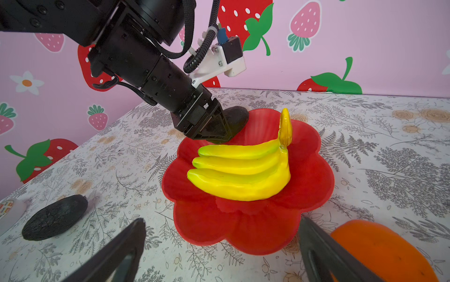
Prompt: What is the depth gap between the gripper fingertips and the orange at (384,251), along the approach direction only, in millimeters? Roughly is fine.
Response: 9 mm along the approach axis.

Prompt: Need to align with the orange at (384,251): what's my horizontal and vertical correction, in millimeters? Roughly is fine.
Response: Move the gripper 129 mm right and 43 mm down.

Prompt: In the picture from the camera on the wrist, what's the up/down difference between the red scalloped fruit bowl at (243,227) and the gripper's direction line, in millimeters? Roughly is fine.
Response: It's 96 mm down.

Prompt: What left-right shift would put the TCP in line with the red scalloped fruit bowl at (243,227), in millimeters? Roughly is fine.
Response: Best guess: 28 mm right.

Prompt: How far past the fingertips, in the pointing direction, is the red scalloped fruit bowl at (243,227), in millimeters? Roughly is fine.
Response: 67 mm ahead.

